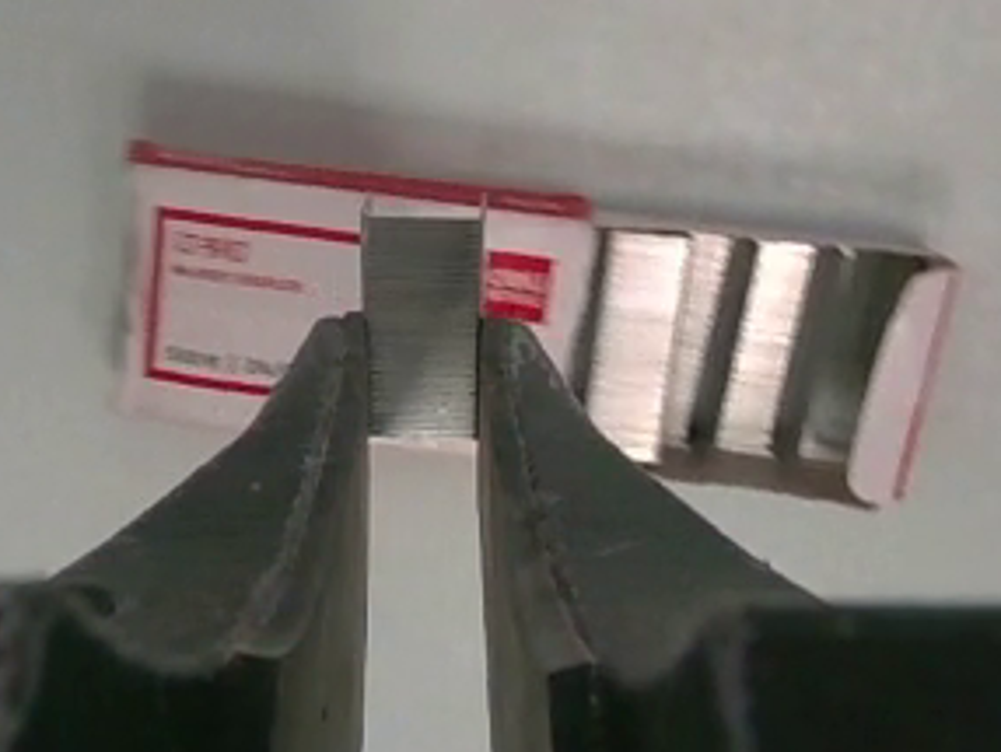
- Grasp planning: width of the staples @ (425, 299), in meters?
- 0.011 meters
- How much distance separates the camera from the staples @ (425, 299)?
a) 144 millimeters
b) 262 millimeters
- a
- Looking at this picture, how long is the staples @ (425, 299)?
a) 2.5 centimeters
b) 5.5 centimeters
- a
